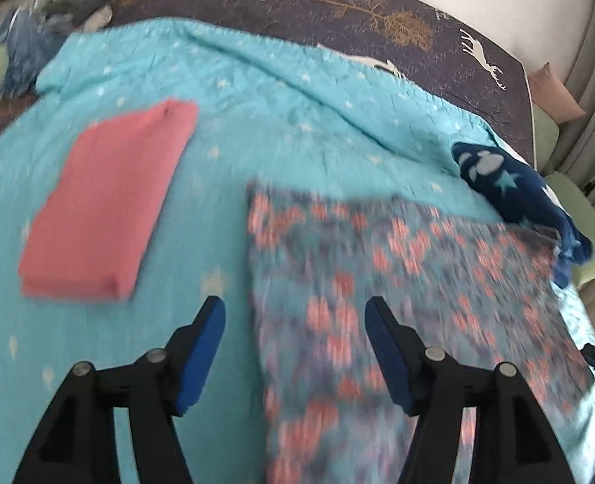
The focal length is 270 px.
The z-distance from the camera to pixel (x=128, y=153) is 24 centimeters.
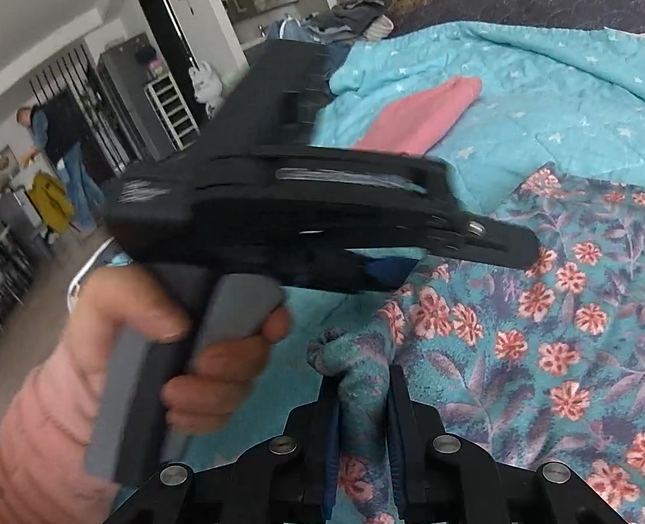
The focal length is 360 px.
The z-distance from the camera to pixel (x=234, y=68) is 246 centimeters.
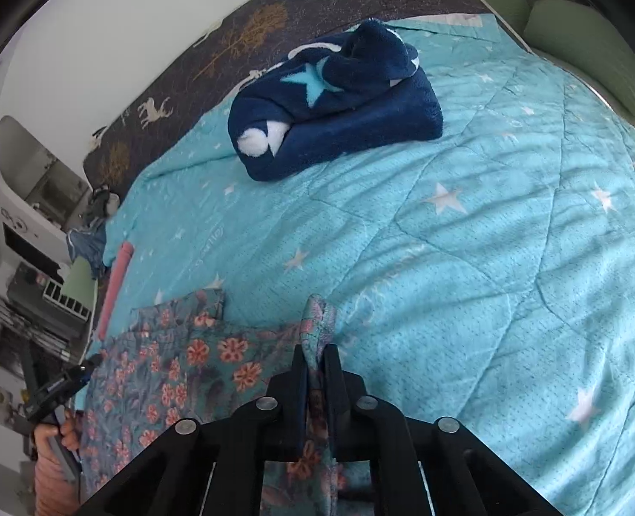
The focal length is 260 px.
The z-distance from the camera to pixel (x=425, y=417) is 9 centimeters.
